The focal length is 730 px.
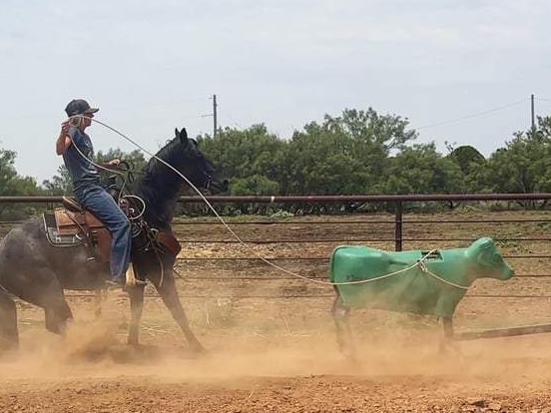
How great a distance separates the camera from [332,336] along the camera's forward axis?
7.76 metres

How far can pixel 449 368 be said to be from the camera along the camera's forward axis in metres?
6.12

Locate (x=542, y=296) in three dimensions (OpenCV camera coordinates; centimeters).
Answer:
(307, 104, 851)

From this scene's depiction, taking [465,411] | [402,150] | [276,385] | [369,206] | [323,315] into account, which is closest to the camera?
[465,411]

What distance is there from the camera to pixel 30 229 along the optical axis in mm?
6765

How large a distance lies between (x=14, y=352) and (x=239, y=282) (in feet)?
16.3

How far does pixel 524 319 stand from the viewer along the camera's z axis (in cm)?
849

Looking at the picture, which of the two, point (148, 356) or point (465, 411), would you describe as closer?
point (465, 411)

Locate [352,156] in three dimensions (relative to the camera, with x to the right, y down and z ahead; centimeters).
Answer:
(390, -254, 3718)

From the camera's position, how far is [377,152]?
37.7m

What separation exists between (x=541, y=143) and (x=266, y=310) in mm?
35994

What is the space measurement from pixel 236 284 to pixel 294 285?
3.20 ft

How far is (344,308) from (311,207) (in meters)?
20.2

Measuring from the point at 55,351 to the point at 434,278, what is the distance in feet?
11.8

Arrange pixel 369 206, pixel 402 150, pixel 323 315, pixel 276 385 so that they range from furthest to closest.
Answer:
1. pixel 402 150
2. pixel 369 206
3. pixel 323 315
4. pixel 276 385

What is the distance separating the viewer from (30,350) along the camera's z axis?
7.00 m

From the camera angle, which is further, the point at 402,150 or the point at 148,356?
the point at 402,150

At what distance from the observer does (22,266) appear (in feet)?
21.8

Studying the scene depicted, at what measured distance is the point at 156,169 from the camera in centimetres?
694

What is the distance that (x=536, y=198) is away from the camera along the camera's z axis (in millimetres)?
7865

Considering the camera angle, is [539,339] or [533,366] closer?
[533,366]

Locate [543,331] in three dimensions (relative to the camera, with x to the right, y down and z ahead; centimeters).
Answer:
(221, 103, 608)

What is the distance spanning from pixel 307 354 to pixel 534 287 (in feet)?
17.5
